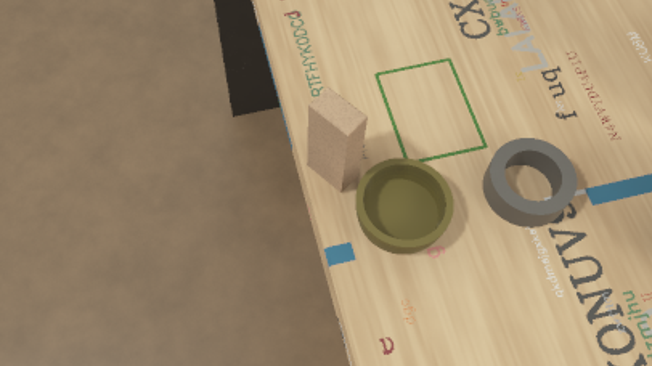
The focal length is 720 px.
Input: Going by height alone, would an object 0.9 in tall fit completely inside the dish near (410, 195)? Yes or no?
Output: No
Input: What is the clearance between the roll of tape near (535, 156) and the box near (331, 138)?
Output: Roughly 2.9 in
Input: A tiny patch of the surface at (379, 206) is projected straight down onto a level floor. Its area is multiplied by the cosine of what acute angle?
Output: Roughly 0 degrees
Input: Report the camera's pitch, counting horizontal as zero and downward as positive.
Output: Roughly 65 degrees
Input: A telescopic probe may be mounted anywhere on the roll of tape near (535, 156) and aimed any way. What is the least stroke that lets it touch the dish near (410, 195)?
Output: Roughly 0.9 in
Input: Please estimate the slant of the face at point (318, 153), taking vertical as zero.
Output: Roughly 0 degrees
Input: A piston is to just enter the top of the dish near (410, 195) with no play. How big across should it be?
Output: Roughly 1.8 in
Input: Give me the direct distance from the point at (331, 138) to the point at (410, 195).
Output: Roughly 2.8 in
